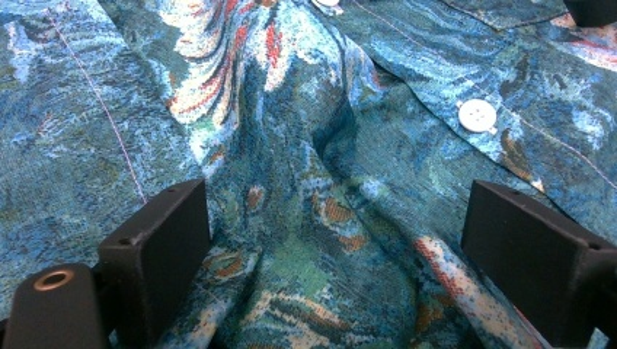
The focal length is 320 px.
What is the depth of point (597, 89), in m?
0.117
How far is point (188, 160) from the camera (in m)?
0.096
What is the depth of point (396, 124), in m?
0.113
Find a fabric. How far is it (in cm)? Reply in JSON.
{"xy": [285, 98], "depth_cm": 10.9}
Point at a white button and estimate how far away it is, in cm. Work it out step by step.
Location: (476, 111)
Edge pixels: (458, 118), (494, 116)
Span in the image = sqrt((494 - 458)^2 + (118 - 116)^2) = 36 px
Physical span ≈ 1.3 cm
Distance = focal length * physical span / span in the image = 320 * 1.3 / 36 = 11.6 cm
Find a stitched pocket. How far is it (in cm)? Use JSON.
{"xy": [504, 13], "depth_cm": 13.3}
